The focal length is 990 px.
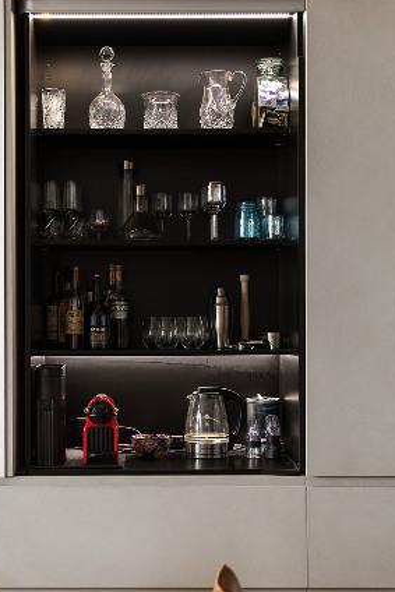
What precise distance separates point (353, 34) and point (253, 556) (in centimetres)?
167

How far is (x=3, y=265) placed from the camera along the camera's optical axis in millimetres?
3115

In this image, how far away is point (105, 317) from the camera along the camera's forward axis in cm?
341

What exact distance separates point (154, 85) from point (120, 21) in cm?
39

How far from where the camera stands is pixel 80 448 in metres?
3.54

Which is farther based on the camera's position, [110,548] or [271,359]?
[271,359]

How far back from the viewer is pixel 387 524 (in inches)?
122

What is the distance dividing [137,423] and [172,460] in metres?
0.32

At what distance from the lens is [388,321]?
10.3ft

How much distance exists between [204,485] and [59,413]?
21.0 inches

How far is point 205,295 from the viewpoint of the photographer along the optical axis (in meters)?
3.63

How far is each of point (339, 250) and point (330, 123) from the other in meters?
0.40

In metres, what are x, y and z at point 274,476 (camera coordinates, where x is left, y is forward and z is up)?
(-0.24, 3.12, -0.57)

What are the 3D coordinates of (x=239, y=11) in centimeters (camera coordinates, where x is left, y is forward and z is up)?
(-13, 322, 91)

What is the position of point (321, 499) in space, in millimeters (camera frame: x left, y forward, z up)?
(-390, 3100, -638)

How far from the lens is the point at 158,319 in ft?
11.1

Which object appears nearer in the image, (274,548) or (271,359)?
(274,548)

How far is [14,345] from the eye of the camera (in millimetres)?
3145

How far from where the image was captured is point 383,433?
123 inches

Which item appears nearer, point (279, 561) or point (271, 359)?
point (279, 561)

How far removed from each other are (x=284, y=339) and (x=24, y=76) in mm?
1240
